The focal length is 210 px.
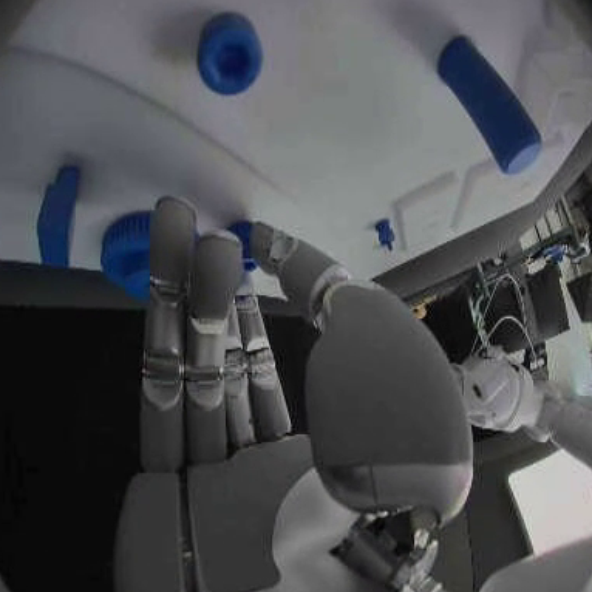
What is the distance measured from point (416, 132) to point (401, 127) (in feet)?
0.03

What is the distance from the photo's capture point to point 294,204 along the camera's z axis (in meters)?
0.12

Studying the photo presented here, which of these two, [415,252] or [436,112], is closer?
[436,112]

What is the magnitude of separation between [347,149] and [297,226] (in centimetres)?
6.1

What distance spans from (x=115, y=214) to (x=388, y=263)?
289 millimetres

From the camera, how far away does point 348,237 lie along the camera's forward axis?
17.5 centimetres

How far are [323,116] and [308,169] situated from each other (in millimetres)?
25

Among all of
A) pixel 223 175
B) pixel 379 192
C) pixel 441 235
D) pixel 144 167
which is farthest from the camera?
pixel 441 235

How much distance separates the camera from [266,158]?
7.8 centimetres

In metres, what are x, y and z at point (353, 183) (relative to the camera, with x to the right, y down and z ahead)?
(0.033, -0.052, 0.111)

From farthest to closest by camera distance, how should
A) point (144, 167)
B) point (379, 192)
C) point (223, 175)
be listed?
point (379, 192)
point (223, 175)
point (144, 167)

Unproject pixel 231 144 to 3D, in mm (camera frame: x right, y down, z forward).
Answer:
(-23, -44, 66)

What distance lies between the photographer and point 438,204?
5.59 inches

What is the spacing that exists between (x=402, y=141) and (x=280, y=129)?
0.197ft

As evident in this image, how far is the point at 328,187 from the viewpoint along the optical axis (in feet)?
0.36

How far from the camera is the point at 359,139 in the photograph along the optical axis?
3.23 inches

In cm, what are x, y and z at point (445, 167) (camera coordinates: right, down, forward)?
(9.6, -6.8, 10.5)

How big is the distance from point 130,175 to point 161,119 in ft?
0.09

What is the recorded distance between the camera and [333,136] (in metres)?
0.08

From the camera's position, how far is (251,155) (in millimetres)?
74

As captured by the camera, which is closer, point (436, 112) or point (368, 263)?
point (436, 112)

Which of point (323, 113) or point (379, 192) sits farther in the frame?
point (379, 192)

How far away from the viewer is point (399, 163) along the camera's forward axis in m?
0.10
